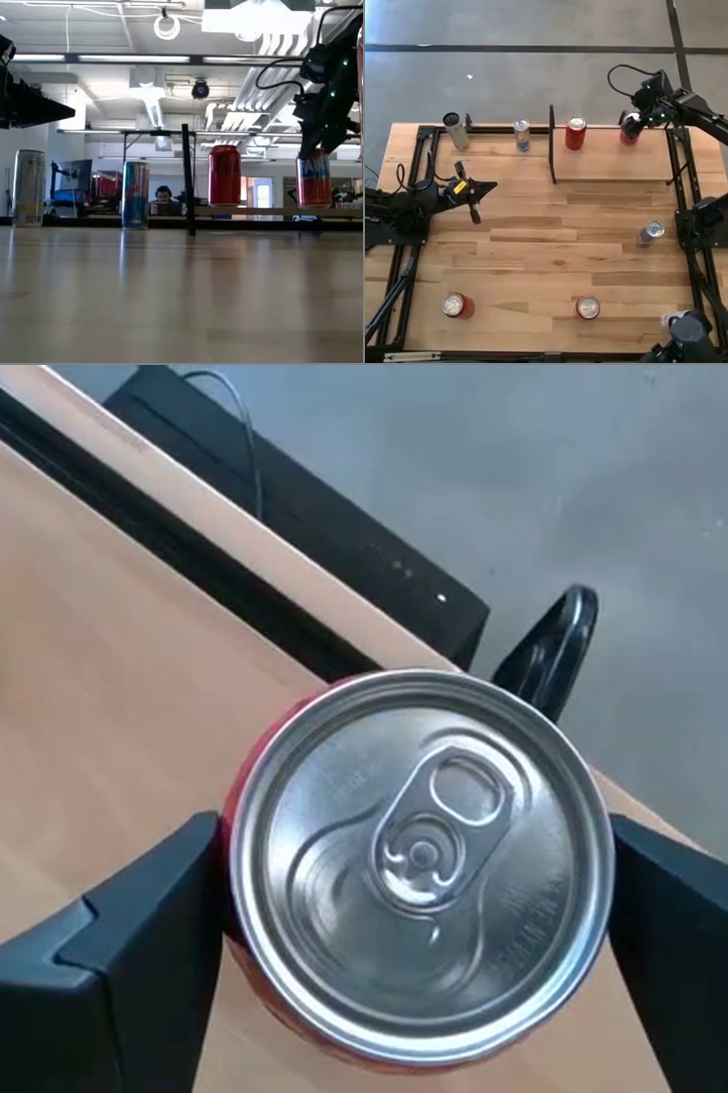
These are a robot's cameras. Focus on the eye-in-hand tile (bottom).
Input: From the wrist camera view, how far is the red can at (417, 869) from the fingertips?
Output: 17 mm
